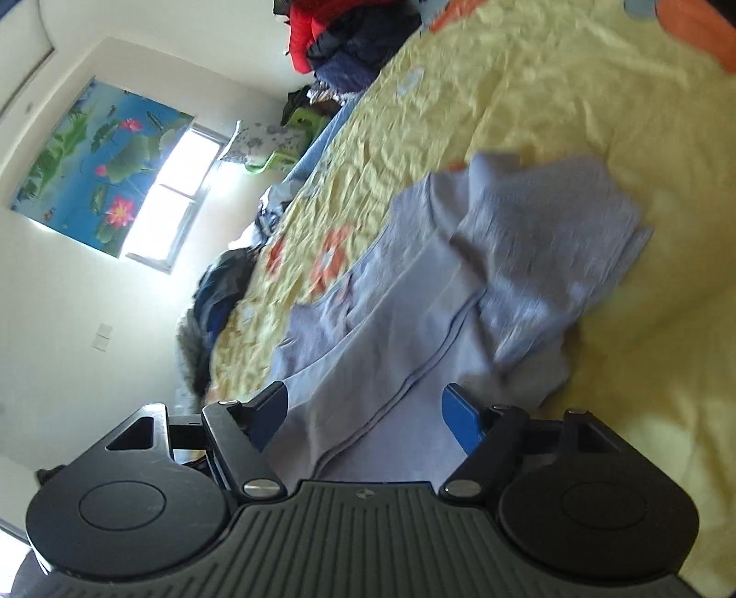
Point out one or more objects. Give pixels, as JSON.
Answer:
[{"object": "window", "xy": [170, 203]}]

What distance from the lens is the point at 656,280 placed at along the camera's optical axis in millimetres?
95

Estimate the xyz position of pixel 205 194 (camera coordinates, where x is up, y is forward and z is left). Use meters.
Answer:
(0.821, 2.197, 1.131)

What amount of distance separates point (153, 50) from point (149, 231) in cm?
172.0

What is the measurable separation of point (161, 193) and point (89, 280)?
2.641 feet

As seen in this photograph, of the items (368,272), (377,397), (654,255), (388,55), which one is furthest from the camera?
(388,55)

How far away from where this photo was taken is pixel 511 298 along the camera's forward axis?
13.8cm

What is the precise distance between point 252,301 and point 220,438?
2.332ft

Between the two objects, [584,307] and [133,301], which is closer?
[584,307]

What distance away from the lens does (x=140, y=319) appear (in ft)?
6.36

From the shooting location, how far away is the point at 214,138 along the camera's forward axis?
2228 mm

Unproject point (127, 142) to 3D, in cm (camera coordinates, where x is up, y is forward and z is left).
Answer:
(122.3, 186.7, 173.6)

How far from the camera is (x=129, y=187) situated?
190.0 centimetres

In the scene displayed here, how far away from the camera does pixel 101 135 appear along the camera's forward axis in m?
1.75

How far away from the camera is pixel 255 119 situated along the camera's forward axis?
7.811ft

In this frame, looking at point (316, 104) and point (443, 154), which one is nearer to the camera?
point (443, 154)

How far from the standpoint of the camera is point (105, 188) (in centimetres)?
180.1

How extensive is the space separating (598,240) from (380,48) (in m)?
1.41
